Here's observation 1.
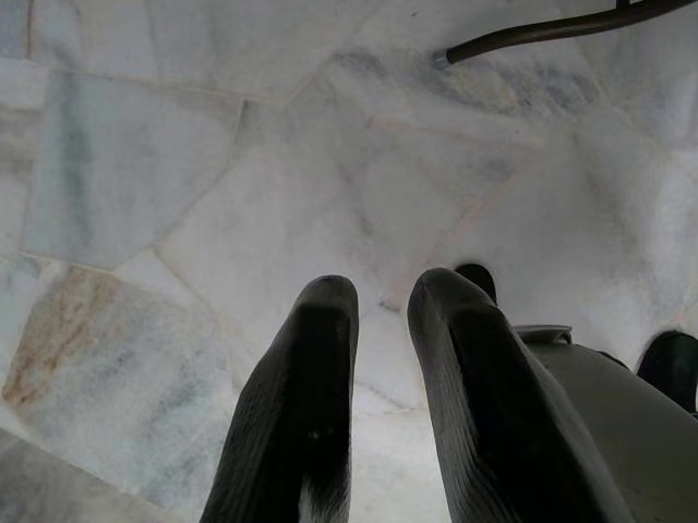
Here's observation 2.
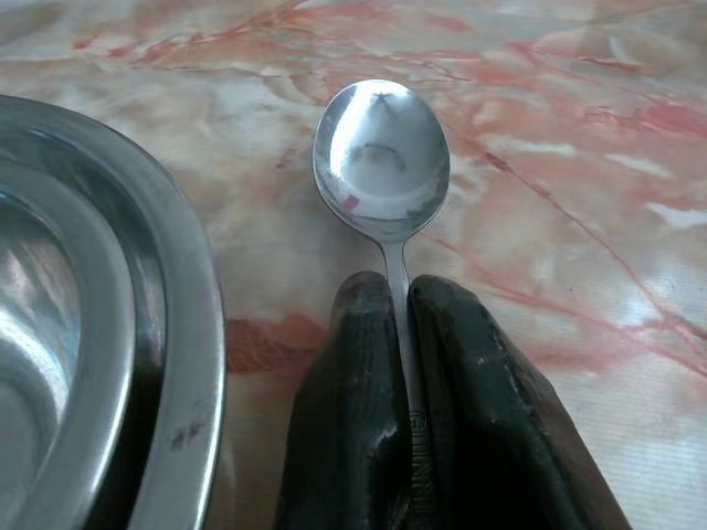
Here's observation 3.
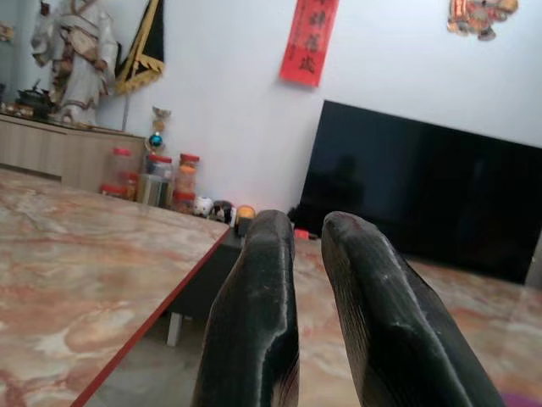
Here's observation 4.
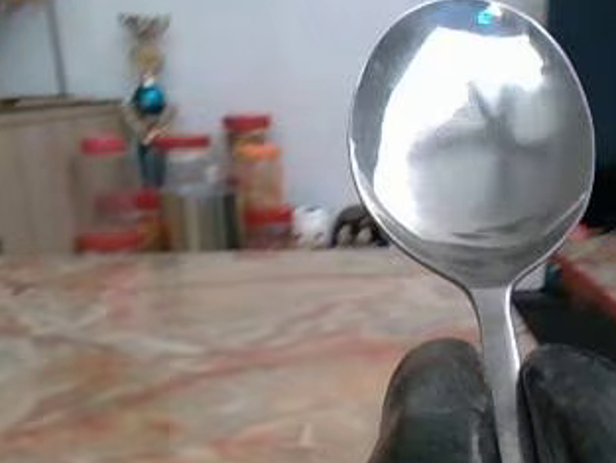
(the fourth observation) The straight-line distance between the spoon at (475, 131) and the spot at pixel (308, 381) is 17in.
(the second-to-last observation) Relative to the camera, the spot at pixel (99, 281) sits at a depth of 19in.
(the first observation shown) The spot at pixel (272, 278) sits 27in from the camera.
